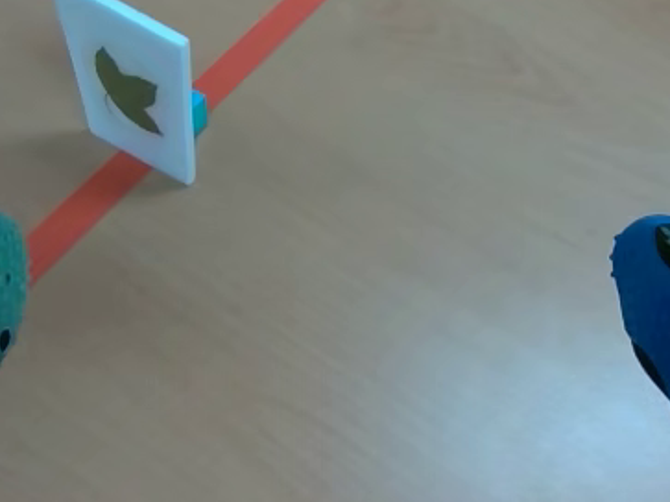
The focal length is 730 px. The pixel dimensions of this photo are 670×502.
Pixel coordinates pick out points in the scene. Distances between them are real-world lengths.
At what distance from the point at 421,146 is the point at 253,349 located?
0.140 meters

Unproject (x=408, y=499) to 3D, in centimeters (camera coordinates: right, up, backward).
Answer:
(3.0, -10.0, -29.4)

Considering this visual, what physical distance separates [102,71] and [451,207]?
17.5cm

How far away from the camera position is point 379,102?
0.392 metres

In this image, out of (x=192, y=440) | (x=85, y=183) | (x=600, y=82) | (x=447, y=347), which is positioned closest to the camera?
(x=192, y=440)

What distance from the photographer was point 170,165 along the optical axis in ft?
1.148

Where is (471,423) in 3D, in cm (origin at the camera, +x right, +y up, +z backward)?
(5.9, -7.4, -31.0)

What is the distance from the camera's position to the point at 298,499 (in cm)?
29.1

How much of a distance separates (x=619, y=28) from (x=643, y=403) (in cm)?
24.0

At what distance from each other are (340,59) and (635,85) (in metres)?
0.175

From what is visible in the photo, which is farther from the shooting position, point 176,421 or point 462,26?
point 462,26

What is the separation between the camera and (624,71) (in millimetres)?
416

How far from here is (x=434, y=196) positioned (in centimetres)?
36.4

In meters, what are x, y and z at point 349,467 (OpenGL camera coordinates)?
(0.006, -0.088, -0.298)

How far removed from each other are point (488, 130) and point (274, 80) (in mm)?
120

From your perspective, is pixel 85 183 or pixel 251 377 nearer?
pixel 251 377

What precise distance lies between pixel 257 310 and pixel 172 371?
0.045 meters

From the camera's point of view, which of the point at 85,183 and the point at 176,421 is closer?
the point at 176,421

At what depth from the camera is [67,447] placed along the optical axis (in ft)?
0.969

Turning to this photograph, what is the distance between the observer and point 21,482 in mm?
288

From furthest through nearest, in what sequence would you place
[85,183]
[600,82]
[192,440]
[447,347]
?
[600,82] → [85,183] → [447,347] → [192,440]

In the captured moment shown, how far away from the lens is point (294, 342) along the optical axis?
0.322 metres

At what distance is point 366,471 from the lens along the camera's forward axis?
11.73 inches
